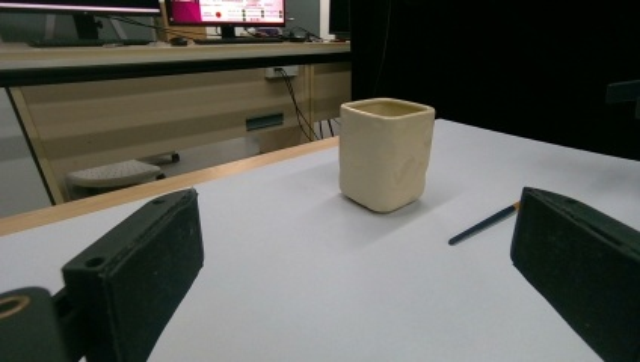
If the camera may only move in a straight line, which of the cup or the monitor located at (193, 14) is the shorter trip to bump? Answer in JSON. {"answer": "the cup"}
On the horizontal interval spanning the centers of the monitor and the cup, which end, left or right, is the monitor at? Answer in JSON. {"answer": "left"}
If the monitor is going to bump into the cup by moving sideways, it has to move which way in the picture, left or right? Answer in JSON. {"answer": "right"}
If this were one lens of a stereo pair, which would show the larger disparity between left and right images: the monitor or the cup? Answer in JSON. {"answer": "the cup"}
